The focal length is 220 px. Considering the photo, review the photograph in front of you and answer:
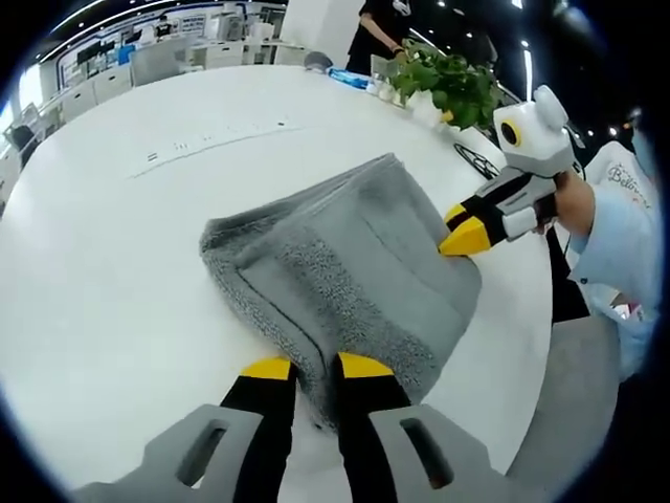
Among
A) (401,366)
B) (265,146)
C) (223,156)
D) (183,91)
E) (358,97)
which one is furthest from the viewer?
(358,97)

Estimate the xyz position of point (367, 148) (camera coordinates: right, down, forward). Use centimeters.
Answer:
(6.3, -17.5, 32.9)

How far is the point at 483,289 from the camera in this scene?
0.745 ft

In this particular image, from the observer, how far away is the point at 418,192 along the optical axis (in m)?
0.181

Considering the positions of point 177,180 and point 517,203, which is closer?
point 517,203

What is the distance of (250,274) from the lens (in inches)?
4.81

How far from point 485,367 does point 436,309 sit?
0.118m

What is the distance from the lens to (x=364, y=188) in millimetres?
159

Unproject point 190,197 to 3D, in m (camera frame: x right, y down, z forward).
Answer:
(-0.138, -0.058, 0.184)

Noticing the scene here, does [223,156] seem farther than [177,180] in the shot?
Yes

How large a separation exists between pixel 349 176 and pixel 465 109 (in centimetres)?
55.9

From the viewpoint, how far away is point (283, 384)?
0.079m

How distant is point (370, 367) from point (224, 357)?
3.73 inches

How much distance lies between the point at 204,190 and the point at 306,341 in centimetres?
18.1

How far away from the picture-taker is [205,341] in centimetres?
12.5

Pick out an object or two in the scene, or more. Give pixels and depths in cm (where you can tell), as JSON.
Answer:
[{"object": "grey towel", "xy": [345, 267], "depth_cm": 13.2}, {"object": "potted green plant", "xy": [445, 79]}, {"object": "white table", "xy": [115, 283]}]

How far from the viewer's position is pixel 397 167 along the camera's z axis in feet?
0.578

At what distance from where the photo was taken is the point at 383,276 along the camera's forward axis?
0.141 meters
